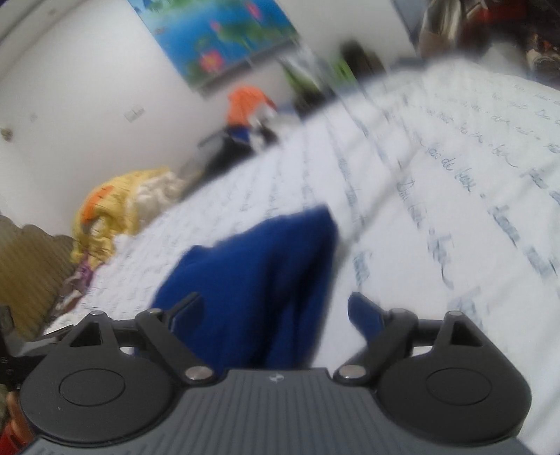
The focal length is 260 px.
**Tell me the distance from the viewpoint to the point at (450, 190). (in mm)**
220 mm, roughly.

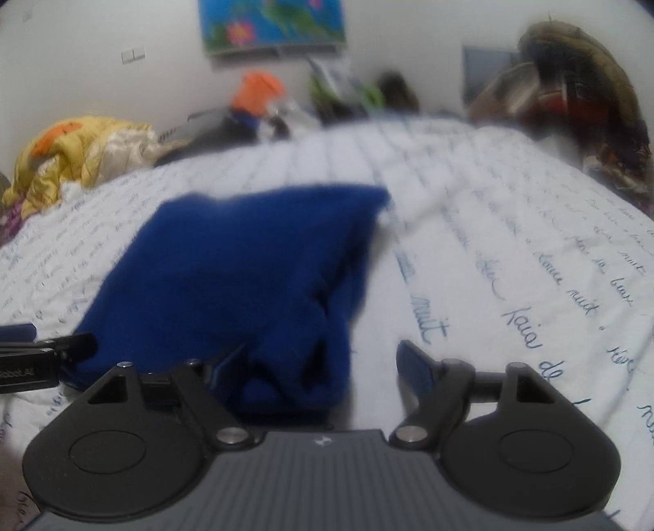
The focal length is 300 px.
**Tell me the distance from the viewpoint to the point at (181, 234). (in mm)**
244 mm, roughly.

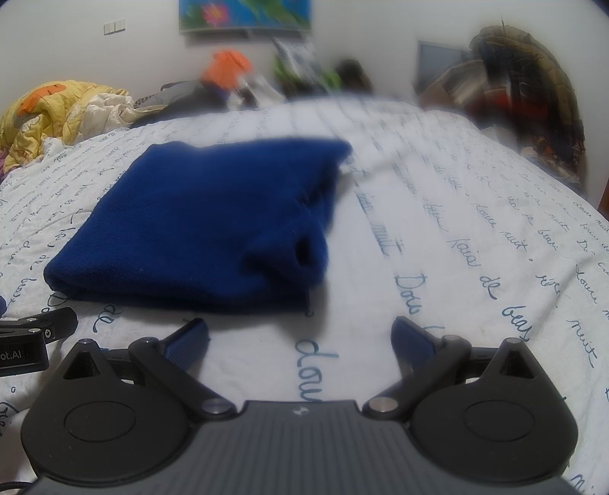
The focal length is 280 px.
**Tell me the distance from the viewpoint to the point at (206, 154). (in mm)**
268 mm, roughly.

